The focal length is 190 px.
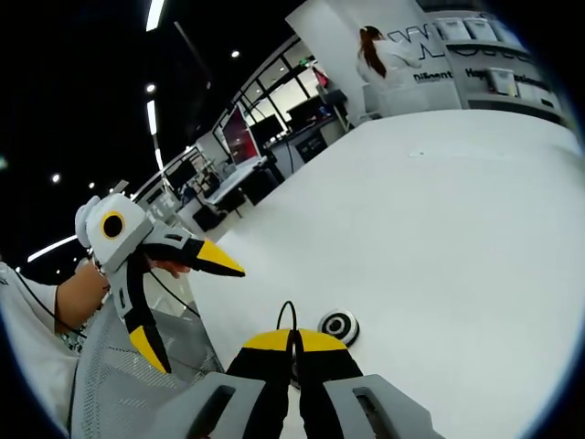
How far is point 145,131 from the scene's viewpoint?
2.584m

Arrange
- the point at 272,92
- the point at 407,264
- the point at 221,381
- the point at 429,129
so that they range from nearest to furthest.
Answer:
the point at 221,381 < the point at 407,264 < the point at 429,129 < the point at 272,92

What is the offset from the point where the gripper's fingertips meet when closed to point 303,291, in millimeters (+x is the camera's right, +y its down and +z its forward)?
(8, 20, 134)

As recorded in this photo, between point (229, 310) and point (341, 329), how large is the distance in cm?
20.9

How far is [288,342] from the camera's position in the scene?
0.275ft

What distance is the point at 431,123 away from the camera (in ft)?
1.593

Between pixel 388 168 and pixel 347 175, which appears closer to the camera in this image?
pixel 388 168

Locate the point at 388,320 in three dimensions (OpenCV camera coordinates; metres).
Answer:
(0.097, 0.091, 0.167)

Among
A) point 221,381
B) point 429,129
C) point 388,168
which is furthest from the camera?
point 429,129

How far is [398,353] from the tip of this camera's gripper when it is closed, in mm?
106

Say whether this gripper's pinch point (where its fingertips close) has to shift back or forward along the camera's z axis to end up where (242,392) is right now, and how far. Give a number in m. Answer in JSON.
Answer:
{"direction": "back", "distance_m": 0.080}

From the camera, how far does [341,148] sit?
695 mm

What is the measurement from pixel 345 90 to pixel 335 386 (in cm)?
255.7

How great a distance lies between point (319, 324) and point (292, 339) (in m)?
0.115

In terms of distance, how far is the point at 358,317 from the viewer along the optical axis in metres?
0.189

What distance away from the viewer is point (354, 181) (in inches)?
16.86

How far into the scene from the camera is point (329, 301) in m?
0.226

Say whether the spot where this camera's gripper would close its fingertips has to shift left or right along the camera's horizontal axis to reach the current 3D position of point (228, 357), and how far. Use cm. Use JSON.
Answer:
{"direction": "left", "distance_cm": 9.7}

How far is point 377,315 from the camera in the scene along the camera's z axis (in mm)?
179

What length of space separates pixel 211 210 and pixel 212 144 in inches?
100.96

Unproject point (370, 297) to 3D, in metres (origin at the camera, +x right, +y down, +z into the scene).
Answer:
(0.086, 0.074, 0.200)

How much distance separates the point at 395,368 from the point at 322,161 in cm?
66.1

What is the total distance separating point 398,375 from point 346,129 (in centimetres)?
258.3

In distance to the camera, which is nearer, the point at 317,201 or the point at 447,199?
the point at 447,199

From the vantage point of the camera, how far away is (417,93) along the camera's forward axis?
0.880 metres

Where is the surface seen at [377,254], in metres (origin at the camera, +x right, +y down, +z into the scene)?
(0.110, 0.030, 0.241)

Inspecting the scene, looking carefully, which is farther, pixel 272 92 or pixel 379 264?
pixel 272 92
